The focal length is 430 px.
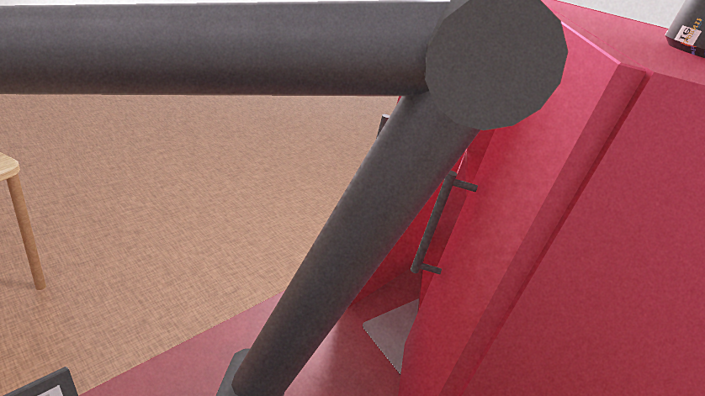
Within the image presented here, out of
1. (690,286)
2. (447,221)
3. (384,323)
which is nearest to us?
(690,286)

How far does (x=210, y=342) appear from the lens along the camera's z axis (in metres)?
0.58

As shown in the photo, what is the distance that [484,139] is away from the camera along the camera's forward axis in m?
0.67

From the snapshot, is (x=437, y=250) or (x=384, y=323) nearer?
(x=384, y=323)

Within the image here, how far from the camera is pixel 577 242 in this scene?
0.26 m

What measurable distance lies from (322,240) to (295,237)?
158.7 centimetres

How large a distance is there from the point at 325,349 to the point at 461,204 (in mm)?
330

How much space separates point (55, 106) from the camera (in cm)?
236.5

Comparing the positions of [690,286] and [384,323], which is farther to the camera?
[384,323]

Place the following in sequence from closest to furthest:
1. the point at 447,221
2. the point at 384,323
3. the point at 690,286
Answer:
the point at 690,286
the point at 384,323
the point at 447,221

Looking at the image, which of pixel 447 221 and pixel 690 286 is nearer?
pixel 690 286

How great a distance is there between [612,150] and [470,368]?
20.3 centimetres

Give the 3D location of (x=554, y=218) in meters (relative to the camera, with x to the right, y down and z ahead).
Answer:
(0.124, 0.012, 0.262)

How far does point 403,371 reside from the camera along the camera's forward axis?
0.58 metres

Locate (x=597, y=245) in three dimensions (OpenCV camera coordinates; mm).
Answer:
(149, 29, 258)

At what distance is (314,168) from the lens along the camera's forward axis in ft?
7.83

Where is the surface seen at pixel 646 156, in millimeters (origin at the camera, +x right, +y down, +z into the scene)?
(156, -22, 227)

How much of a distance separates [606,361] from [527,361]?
0.05 meters

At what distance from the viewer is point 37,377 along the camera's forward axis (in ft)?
3.76

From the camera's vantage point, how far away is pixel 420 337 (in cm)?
52.9

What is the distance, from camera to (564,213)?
0.26 m

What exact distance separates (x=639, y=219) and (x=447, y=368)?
0.649 feet

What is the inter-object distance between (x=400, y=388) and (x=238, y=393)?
0.841 ft
